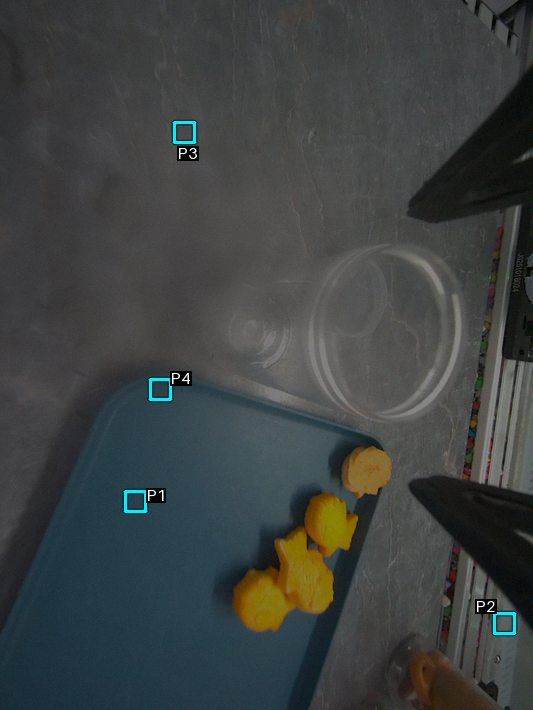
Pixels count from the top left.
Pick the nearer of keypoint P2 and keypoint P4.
Keypoint P4.
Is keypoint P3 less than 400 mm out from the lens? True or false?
True.
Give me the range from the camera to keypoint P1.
183 mm.
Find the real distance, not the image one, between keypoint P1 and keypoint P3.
228 mm.
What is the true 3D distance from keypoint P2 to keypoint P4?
521 mm.
